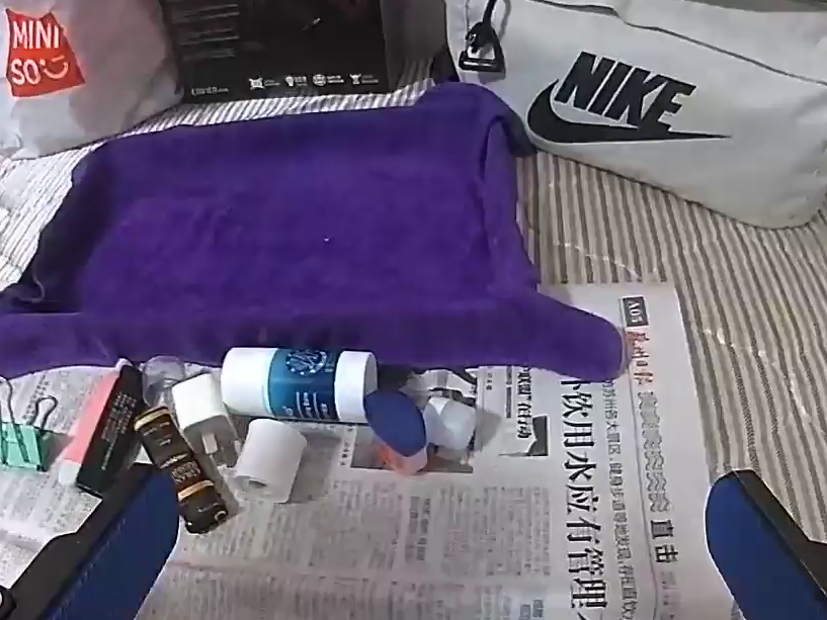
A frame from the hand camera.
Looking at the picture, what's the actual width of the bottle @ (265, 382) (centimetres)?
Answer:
3.5 cm
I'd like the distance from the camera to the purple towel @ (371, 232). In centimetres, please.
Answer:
41.0 cm
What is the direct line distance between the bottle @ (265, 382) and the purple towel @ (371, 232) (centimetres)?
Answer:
14.6 cm
